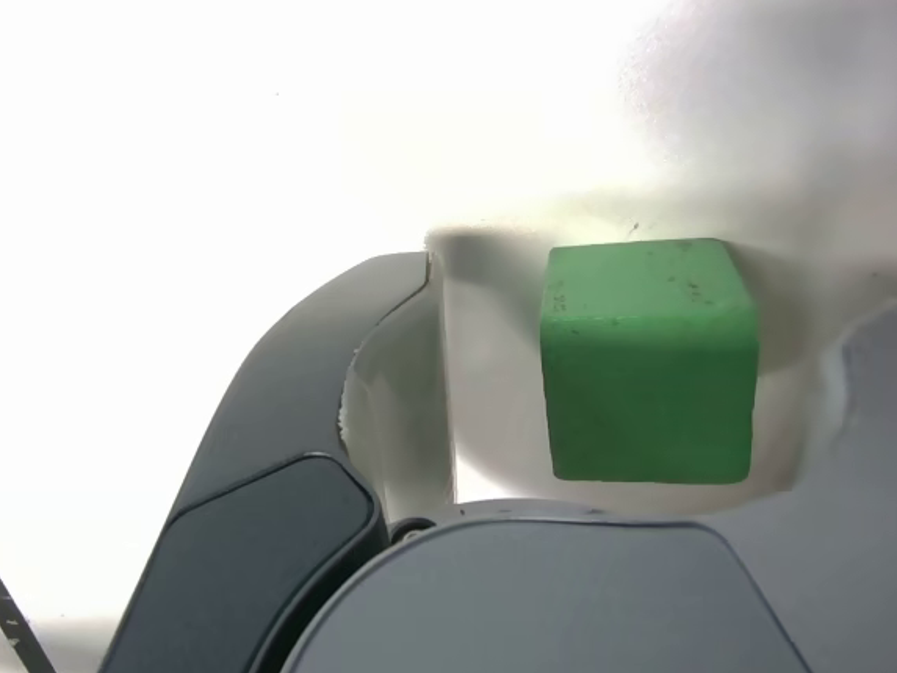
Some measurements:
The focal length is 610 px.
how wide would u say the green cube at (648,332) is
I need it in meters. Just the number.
0.038
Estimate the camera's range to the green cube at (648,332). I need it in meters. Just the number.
0.109
